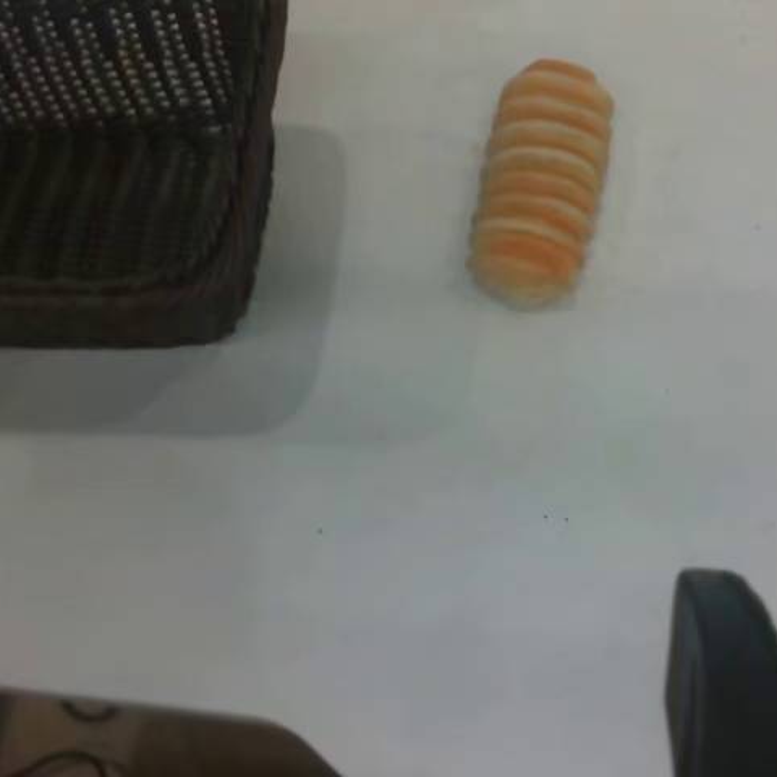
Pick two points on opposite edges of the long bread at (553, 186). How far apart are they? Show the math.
Actual size ≈ 6.4 cm
Opposite edges: (480, 170), (601, 197)
Size in pixels = sqrt((601 - 480)^2 + (197 - 170)^2) = 124 px
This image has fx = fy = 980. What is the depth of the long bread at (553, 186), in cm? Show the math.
Depth = focal length * actual size / size in pixels = 980 * 6.4 / 124 = 50.6 cm
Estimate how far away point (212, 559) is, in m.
0.460
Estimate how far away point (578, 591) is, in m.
0.436
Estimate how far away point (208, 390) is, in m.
0.503
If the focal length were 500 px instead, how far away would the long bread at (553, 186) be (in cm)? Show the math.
Depth = focal length * actual size / size in pixels = 500 * 6.4 / 124 = 25.8 cm
